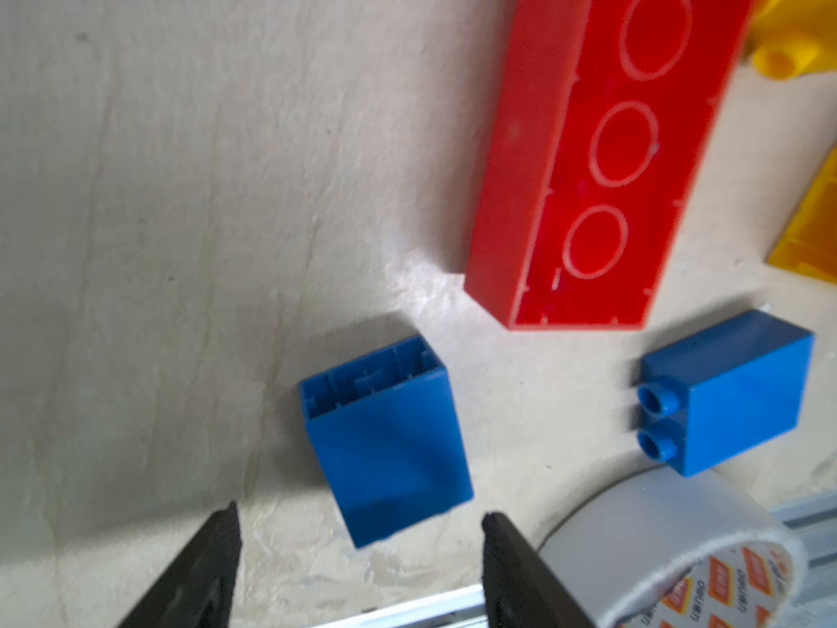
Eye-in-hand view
Input: Would shifting the small blue plastic brick @ <386, 442> a little to the right in the picture bring it closer to the long red brick @ <610, 148> there?
Options: yes | no
Output: yes
Input: Counting items across the picture from one side, which side, right or left, should you count from for the small blue plastic brick @ <386, 442> to be counted after the long red brick @ <610, 148>?
Options: right | left
Output: right
Input: If objects in the photo were listed from top to bottom, which of the long red brick @ <610, 148> or the small blue plastic brick @ <386, 442> would come later?
Options: the long red brick | the small blue plastic brick
Output: the small blue plastic brick
